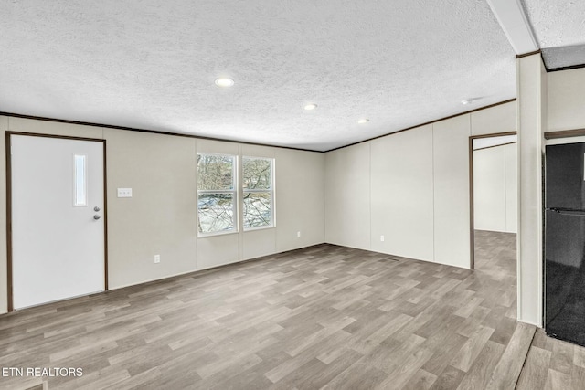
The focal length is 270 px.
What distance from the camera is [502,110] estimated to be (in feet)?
13.0

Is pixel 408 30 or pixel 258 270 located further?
pixel 258 270

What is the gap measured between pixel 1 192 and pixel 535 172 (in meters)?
5.54

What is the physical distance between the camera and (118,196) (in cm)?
371

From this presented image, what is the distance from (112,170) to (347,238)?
4699 millimetres

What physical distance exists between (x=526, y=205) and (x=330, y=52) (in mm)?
2348

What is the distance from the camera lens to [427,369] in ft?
6.47

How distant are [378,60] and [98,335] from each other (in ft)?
12.0

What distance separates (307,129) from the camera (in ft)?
14.7

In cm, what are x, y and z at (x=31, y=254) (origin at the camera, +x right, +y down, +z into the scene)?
(-306, 70, 311)

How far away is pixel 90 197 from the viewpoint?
138 inches

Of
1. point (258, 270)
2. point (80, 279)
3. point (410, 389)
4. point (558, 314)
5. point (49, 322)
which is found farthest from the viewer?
point (258, 270)

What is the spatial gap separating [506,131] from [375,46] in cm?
304

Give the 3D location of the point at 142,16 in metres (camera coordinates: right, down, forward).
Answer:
(-0.91, -1.08, 1.60)

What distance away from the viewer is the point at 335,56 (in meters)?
2.28

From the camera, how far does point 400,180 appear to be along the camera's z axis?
16.9 ft

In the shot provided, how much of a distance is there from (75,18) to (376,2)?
1.83 metres

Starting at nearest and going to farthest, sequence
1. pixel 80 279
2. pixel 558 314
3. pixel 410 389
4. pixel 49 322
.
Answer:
pixel 410 389
pixel 558 314
pixel 49 322
pixel 80 279

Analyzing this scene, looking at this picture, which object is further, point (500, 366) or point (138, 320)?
point (138, 320)

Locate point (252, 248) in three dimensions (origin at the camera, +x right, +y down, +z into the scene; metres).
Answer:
(-0.78, 1.06, 5.21)

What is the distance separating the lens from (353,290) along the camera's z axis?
3506 mm

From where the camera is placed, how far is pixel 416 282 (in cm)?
376

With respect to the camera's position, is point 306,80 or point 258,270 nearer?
point 306,80
